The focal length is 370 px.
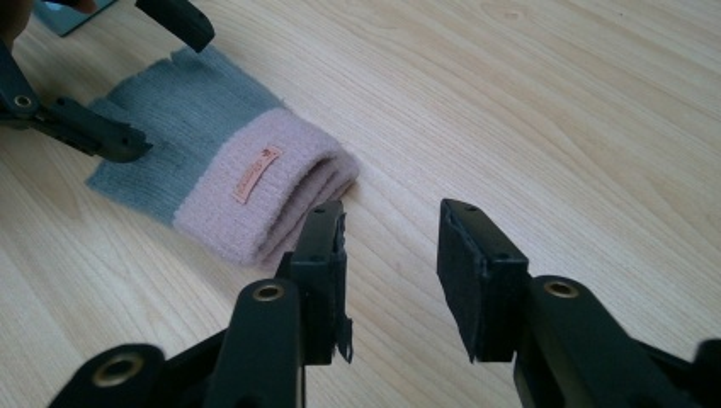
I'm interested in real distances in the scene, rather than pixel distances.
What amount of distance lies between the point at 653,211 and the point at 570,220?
47 mm

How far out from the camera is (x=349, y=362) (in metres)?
0.173

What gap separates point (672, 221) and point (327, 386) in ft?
0.669

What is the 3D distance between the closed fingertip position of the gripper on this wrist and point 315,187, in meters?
0.082

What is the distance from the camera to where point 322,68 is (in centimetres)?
25.2

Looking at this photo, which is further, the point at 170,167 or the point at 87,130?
the point at 170,167

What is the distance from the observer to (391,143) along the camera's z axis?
0.226 meters

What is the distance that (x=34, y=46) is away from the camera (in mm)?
268

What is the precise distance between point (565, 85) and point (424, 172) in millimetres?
115

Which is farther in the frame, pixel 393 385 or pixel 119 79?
pixel 119 79

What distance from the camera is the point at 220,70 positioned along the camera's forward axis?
0.242 meters

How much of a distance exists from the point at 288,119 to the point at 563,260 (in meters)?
0.163

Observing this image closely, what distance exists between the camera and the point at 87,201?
0.710ft

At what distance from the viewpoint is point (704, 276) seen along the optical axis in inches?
7.46

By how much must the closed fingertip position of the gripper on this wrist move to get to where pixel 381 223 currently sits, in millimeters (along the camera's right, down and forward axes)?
(3, 4, 93)

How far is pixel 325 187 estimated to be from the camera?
0.635 ft

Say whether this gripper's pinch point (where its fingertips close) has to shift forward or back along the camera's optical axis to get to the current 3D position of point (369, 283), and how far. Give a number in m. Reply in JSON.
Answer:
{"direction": "forward", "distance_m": 0.080}

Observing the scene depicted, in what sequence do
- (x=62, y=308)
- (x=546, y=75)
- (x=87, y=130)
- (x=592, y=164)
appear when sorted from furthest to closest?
(x=546, y=75) > (x=592, y=164) > (x=62, y=308) > (x=87, y=130)

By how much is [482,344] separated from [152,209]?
187mm

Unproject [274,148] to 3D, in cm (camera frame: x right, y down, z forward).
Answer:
(-4.2, -2.7, 18.1)

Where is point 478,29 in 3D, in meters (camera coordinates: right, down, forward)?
(0.085, -0.124, 0.262)

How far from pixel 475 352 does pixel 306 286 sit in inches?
1.49

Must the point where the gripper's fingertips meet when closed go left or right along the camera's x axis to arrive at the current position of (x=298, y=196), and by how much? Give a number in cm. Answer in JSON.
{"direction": "left", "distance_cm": 3.9}

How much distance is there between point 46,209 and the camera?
21.5 centimetres

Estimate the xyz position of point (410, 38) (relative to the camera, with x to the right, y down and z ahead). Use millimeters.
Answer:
(36, -117, 261)

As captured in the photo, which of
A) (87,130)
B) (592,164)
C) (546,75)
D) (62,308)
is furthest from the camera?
(546,75)

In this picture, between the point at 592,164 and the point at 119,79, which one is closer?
the point at 592,164
